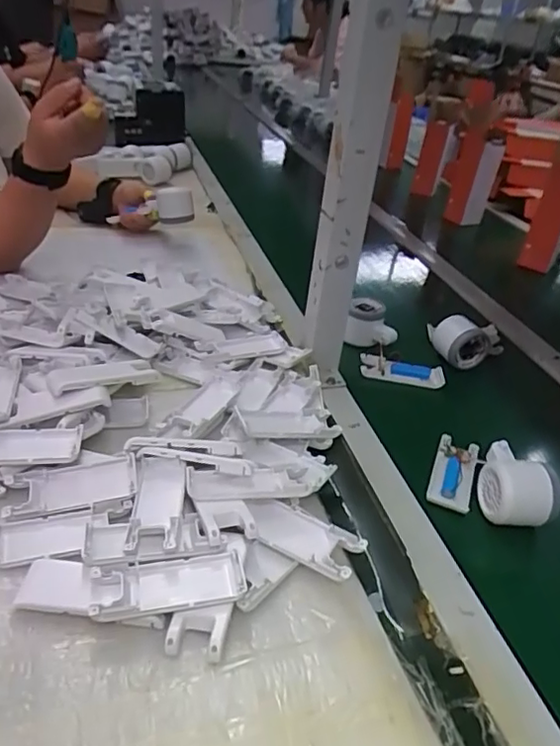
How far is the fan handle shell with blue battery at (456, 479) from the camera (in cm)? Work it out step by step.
Endpoints: (472, 443), (455, 512)
Actual size ~ 7.1 cm
Size in pixels = sqrt((472 - 455)**2 + (512 - 443)**2) = 71 px
Focal length ~ 570 px
Distance = focal length * actual size / size in pixels = 570 * 7.1 / 71 = 57.0 cm
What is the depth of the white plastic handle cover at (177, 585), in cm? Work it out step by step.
Endpoints: (88, 607), (246, 580)
Actual size ~ 11.4 cm
Size in pixels = sqrt((246 - 88)**2 + (607 - 580)**2) = 160 px
Distance = focal length * actual size / size in pixels = 570 * 11.4 / 160 = 40.6 cm
